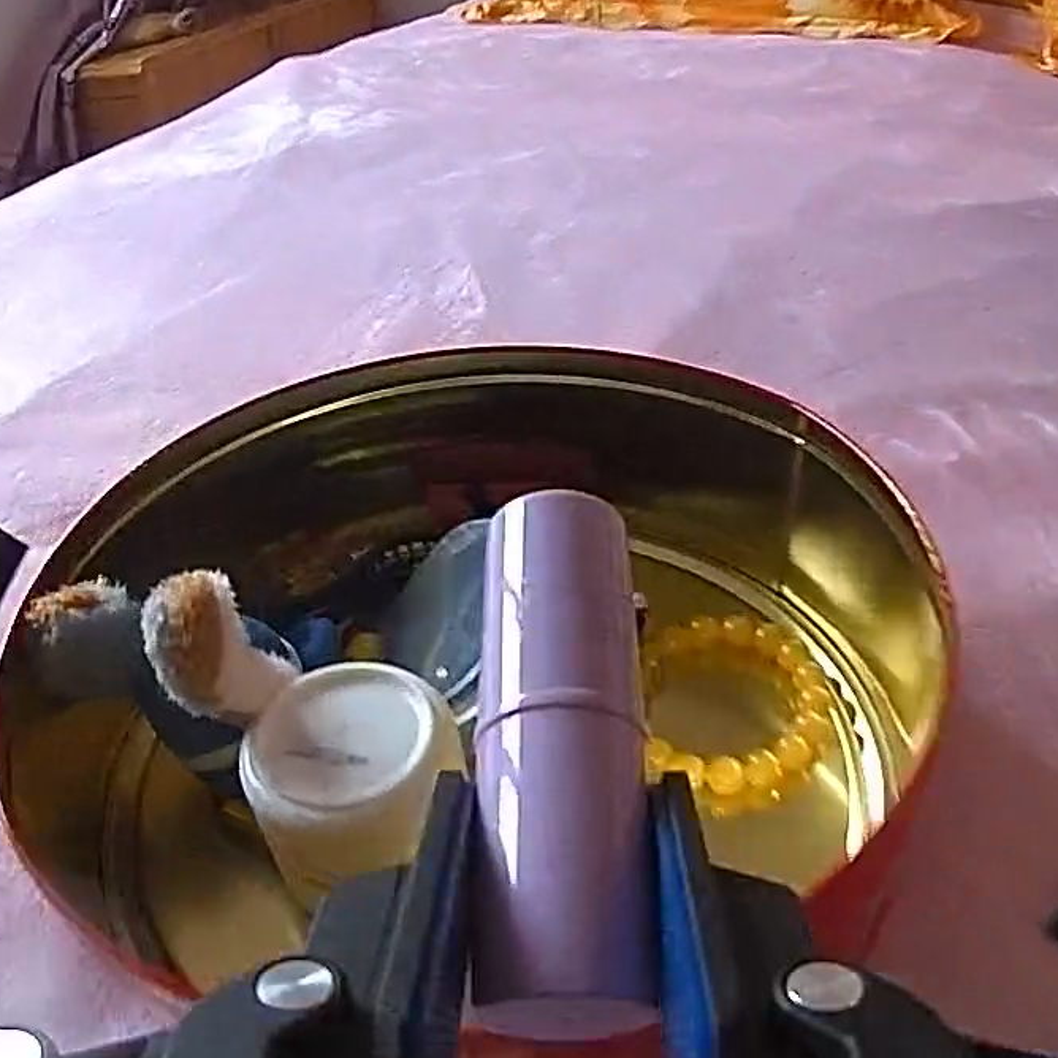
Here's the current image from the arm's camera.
Prompt: Would a person facing the camera need to reach to their right to get the white jar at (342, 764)?
Response: Yes.

Prompt: Sliding the white jar away from the lilac tube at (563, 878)? Push it right or left, as the camera sees it?
Response: Left.

Prompt: A robot must accept the correct claim about distance to the camera. Which does it accept: the lilac tube is nearer or the white jar is nearer?
Response: The lilac tube is nearer.

Prompt: A robot reported the white jar as the more distant object compared with the lilac tube. Was that report accurate?
Response: Yes.

